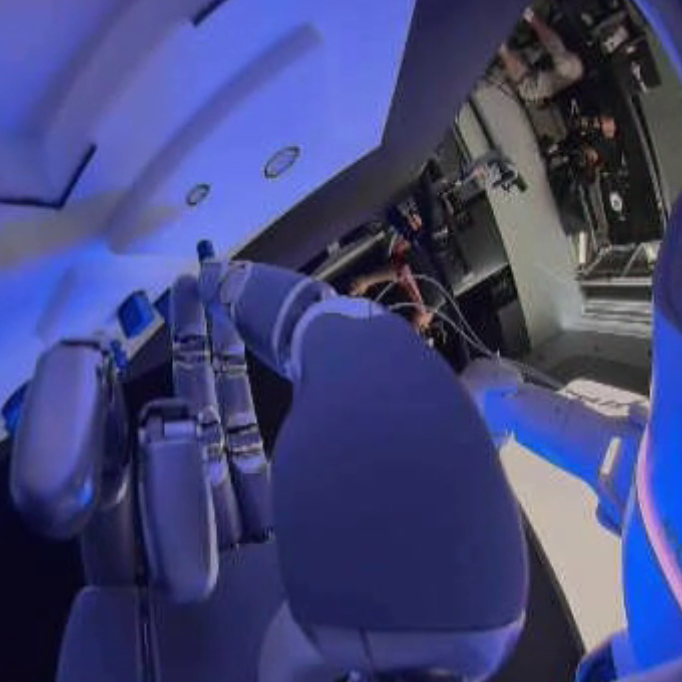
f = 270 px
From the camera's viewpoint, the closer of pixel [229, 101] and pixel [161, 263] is pixel [229, 101].
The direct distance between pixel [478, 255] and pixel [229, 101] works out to 1574 mm.
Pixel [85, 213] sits 67 mm from the camera.
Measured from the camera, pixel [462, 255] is 1385 mm away.
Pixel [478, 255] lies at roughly 1401 mm from the camera.
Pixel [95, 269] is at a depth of 96 mm.
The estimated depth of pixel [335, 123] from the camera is 152 mm.
